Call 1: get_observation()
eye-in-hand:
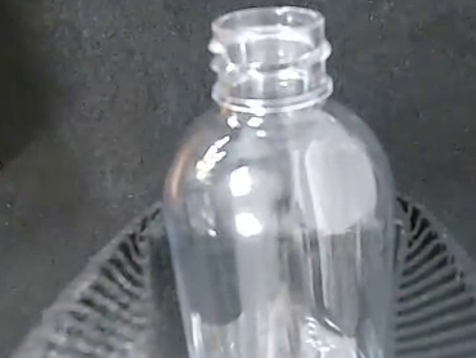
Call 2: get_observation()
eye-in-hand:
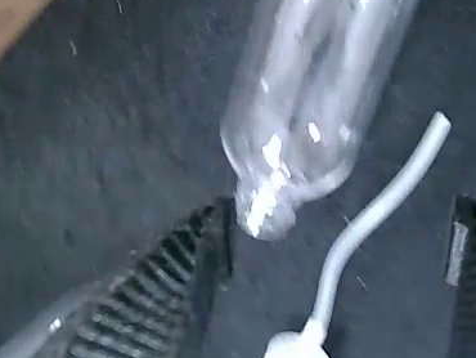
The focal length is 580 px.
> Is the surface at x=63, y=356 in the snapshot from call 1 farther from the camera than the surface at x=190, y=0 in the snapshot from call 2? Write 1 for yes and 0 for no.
0
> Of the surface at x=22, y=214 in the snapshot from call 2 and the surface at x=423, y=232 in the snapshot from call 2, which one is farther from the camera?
The surface at x=22, y=214 in the snapshot from call 2.
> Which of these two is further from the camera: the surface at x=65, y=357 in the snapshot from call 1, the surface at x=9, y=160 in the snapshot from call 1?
The surface at x=9, y=160 in the snapshot from call 1.
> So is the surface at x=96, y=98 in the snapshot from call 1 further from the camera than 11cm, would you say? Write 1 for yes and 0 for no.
1
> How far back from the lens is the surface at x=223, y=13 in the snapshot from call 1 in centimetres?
21.8cm.
